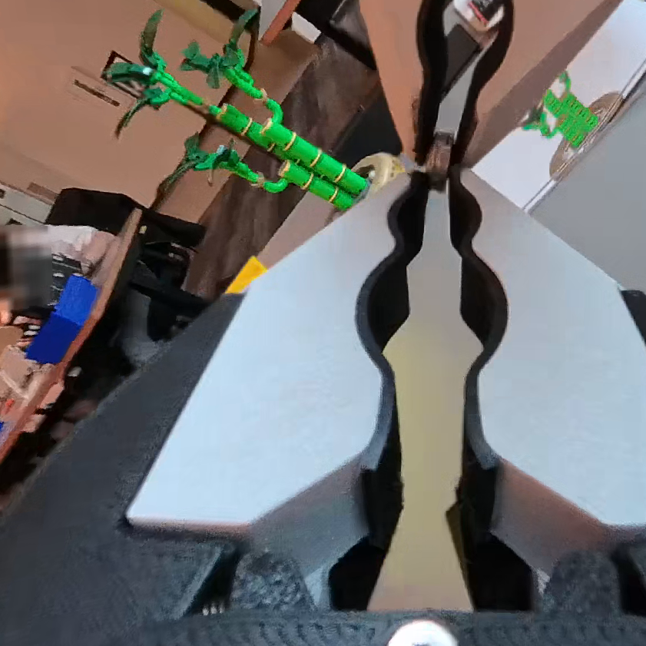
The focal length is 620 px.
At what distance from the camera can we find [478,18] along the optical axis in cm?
58.8

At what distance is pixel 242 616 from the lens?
6.0cm

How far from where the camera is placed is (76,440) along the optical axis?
0.273 feet

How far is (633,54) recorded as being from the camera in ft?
1.196

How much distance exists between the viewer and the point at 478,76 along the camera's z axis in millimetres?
126

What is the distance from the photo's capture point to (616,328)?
0.083 m

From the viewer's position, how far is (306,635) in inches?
2.27

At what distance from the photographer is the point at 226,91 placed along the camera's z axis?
10.579ft

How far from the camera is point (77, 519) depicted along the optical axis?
2.96 inches
